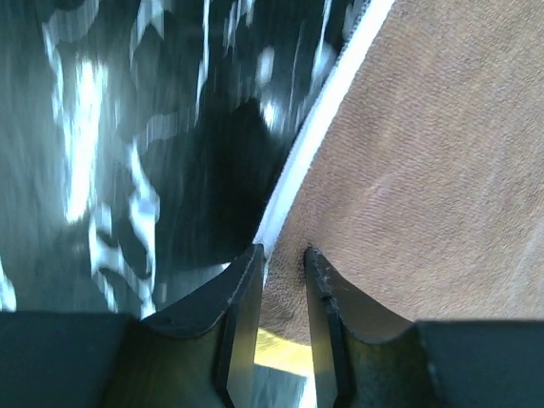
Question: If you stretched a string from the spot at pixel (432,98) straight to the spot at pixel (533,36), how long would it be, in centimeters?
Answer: It's about 4.6 centimeters.

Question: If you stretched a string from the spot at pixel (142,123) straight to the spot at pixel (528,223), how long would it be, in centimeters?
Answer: It's about 17.6 centimeters.

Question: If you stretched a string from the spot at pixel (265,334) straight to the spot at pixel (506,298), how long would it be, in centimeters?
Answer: It's about 12.8 centimeters.

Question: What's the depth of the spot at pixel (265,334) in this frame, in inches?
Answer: It's about 6.3 inches away.

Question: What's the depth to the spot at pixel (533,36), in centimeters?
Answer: Roughly 13.8 centimeters from the viewpoint.

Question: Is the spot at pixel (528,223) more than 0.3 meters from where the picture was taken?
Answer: No

